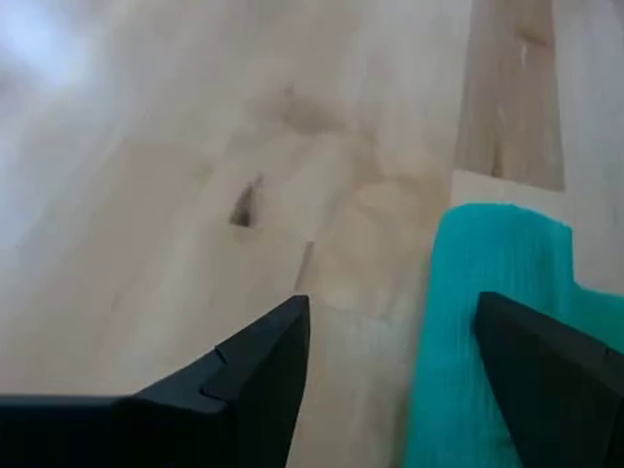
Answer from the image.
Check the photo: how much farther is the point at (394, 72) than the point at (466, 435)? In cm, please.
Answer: About 8.7 centimeters.
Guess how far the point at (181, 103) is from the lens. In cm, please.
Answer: About 17.3 centimeters.
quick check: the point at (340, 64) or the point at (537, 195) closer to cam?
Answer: The point at (537, 195).
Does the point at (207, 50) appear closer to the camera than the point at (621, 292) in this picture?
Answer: Nope.
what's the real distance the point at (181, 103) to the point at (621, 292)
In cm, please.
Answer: About 17.3 centimeters.
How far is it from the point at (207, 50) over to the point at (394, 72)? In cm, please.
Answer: About 8.1 centimeters.
